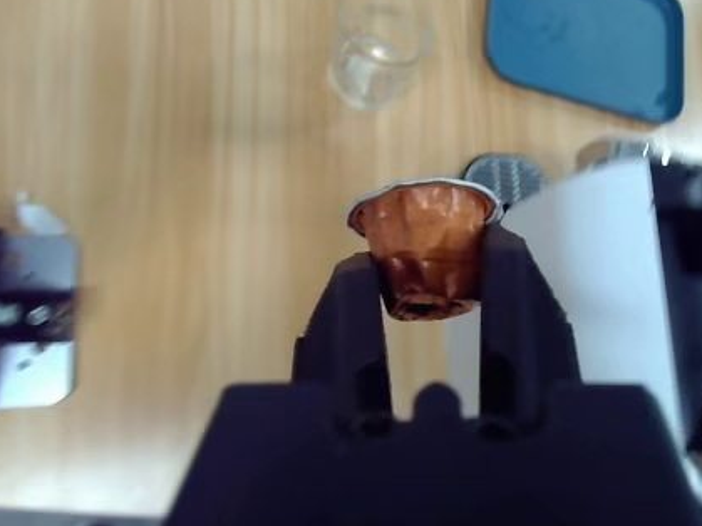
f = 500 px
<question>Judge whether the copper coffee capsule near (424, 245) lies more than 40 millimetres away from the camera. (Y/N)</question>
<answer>Y</answer>
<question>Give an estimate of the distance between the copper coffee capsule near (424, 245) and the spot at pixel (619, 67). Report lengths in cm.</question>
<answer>52.0 centimetres</answer>
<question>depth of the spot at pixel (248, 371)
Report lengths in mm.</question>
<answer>386 millimetres</answer>
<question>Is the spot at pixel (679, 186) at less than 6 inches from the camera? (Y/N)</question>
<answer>N</answer>
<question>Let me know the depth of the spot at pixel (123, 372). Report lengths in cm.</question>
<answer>37.2 centimetres</answer>
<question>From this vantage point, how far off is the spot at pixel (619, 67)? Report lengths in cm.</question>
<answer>49.6 centimetres</answer>
